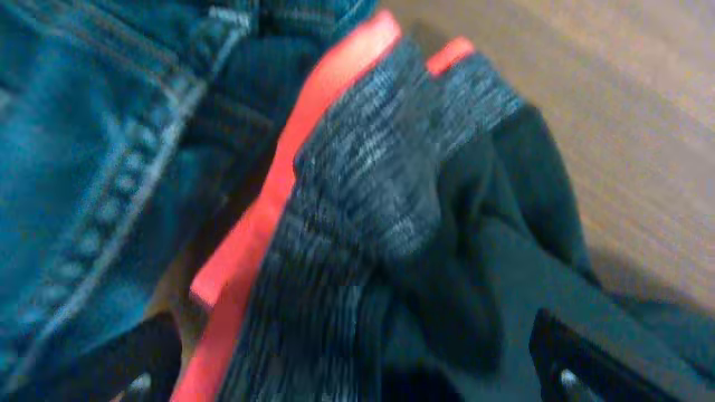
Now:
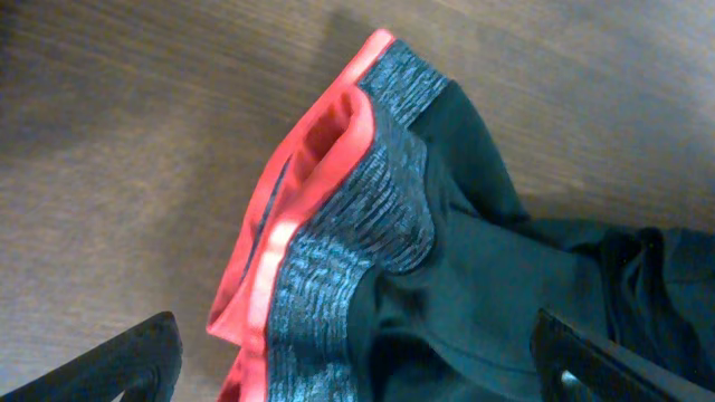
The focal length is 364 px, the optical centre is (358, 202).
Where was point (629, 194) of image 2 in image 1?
out of view
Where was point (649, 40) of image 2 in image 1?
out of view
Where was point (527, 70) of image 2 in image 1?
out of view
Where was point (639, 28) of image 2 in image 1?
out of view
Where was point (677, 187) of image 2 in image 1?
out of view
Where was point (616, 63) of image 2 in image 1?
out of view
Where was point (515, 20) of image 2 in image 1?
out of view
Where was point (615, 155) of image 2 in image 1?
out of view
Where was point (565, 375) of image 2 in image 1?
on the gripper
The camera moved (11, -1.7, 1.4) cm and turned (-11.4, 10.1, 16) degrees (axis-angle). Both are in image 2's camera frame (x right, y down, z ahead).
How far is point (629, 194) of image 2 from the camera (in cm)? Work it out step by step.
Match in image 1: out of view, so can't triangulate
Estimated depth: about 26.5 cm
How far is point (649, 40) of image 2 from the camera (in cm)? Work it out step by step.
Match in image 1: out of view, so can't triangulate
Estimated depth: about 28.5 cm
